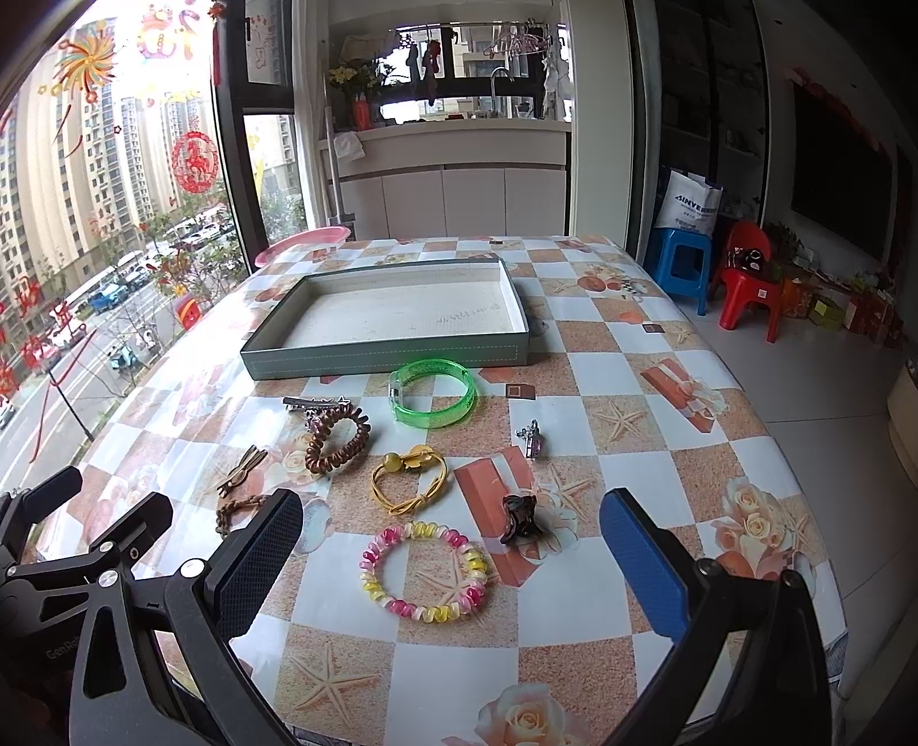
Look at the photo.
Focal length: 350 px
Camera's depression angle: 37°
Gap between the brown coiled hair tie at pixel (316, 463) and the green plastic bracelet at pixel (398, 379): 0.022 meters
